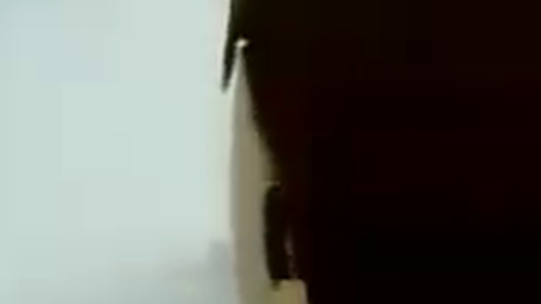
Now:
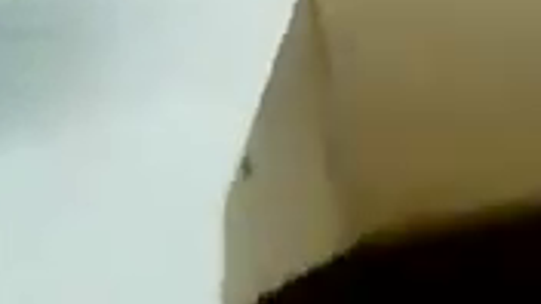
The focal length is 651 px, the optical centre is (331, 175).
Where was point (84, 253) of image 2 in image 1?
[81, 104]
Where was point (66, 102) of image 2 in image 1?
out of view
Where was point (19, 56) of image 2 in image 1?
out of view
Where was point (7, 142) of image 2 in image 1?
out of view
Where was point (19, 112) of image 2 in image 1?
out of view
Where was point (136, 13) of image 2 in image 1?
out of view
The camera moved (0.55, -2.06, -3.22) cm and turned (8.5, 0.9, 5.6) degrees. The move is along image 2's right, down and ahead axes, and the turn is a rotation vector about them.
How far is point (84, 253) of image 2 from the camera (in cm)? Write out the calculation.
Match in image 1: (81, 104)
Lens distortion: too large to triangulate
Estimated depth: about 34.0 cm
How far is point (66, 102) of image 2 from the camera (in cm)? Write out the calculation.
Match in image 1: out of view, so can't triangulate
Estimated depth: about 46.9 cm
